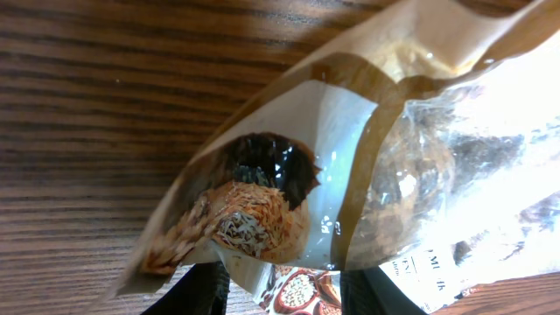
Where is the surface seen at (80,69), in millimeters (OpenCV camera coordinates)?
(-44, -19, 62)

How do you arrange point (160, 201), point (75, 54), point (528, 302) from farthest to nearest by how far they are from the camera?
1. point (528, 302)
2. point (160, 201)
3. point (75, 54)

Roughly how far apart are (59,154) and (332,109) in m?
0.069

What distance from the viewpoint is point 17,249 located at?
79 mm

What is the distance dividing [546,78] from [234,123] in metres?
0.091

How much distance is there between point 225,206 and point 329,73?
0.043 metres

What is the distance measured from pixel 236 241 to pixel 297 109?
39 mm

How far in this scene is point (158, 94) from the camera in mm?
68

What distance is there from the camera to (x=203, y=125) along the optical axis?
7.4 cm

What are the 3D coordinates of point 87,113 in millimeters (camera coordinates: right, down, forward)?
(-46, -11, 66)

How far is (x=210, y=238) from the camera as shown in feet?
0.252

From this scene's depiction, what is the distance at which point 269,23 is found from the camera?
0.065 m

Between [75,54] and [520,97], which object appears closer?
[75,54]

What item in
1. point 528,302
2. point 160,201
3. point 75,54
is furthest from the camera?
point 528,302

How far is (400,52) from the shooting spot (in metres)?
0.073

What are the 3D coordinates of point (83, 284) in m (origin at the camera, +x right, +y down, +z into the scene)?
(-0.063, 0.040, 0.089)

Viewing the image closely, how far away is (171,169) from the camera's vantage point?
77mm

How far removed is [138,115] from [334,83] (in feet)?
0.162

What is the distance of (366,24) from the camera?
70 millimetres

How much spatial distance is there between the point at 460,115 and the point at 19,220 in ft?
0.418

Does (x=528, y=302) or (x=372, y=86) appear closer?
(x=372, y=86)

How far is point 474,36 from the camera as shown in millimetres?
74

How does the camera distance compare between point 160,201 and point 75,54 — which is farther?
point 160,201
